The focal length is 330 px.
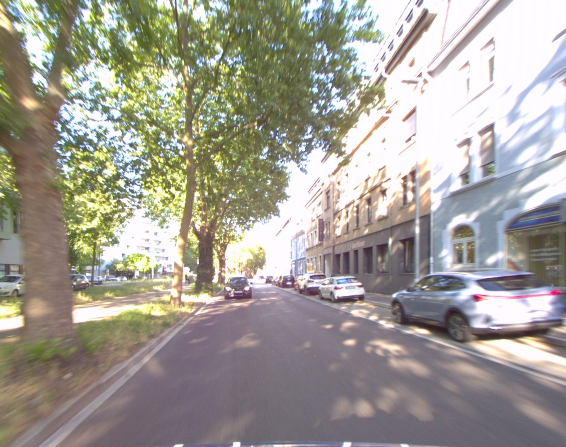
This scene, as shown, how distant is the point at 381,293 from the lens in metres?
22.6

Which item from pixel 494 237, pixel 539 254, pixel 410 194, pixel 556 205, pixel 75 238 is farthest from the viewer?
pixel 75 238

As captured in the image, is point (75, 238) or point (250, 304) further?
point (75, 238)

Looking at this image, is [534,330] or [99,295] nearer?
[534,330]

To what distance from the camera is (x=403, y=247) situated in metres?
20.4

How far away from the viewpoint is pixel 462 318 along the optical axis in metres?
7.77

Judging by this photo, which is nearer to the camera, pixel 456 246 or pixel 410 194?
pixel 456 246

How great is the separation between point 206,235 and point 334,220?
15.1 m

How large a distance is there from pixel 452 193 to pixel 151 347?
14394 millimetres

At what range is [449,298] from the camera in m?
8.23

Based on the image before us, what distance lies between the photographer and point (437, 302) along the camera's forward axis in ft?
28.0

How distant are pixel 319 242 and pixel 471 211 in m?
26.6

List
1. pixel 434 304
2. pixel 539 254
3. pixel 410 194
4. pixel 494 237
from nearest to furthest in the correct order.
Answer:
pixel 434 304 → pixel 539 254 → pixel 494 237 → pixel 410 194

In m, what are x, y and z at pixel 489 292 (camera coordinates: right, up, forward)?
(4.19, -1.49, 7.28)

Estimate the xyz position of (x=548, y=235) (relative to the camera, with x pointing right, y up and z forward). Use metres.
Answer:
(8.65, -0.55, 12.31)

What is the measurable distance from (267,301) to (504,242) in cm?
1128

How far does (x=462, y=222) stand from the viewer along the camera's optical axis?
50.0 feet

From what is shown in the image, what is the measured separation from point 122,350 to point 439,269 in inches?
593

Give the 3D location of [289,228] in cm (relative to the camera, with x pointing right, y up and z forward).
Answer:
(92, -130, 6719)

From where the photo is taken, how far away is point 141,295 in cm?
2092

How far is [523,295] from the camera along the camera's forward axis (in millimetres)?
7151

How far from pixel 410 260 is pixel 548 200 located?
934 cm

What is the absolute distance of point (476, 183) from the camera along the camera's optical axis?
48.6ft
